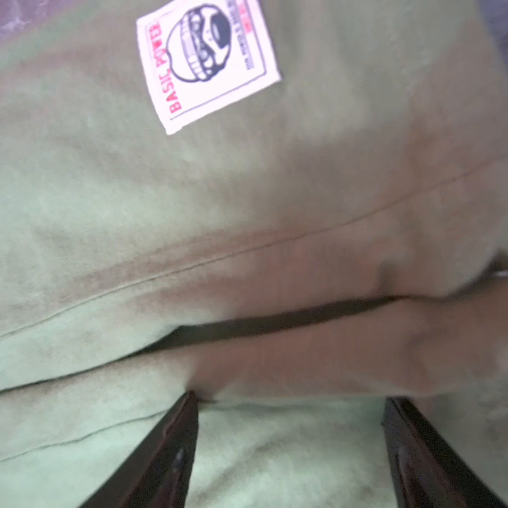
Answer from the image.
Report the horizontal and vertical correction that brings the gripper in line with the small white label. left 24 millimeters; up 100 millimeters
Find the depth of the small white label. approx. 89 millimeters
